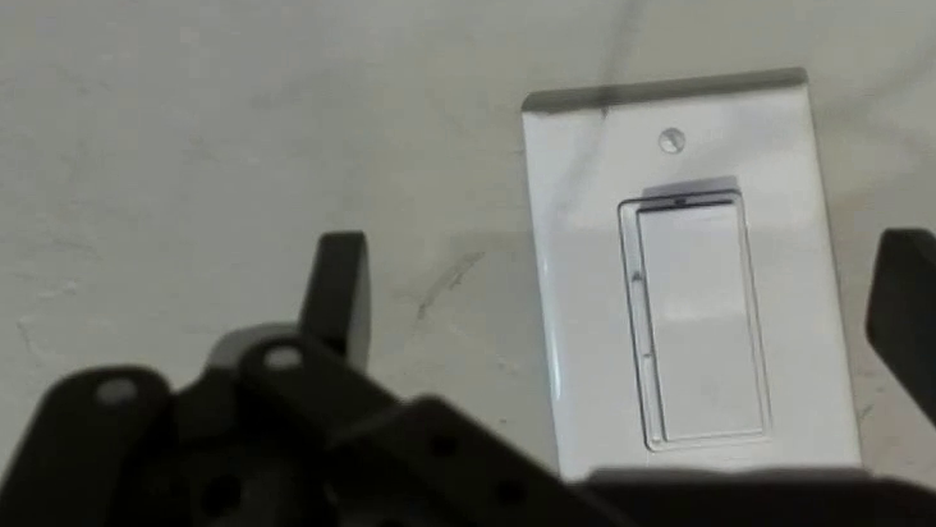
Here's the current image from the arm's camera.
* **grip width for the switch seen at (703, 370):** 2.8 centimetres
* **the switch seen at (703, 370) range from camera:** 24.6 centimetres
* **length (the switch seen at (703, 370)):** 6.2 centimetres
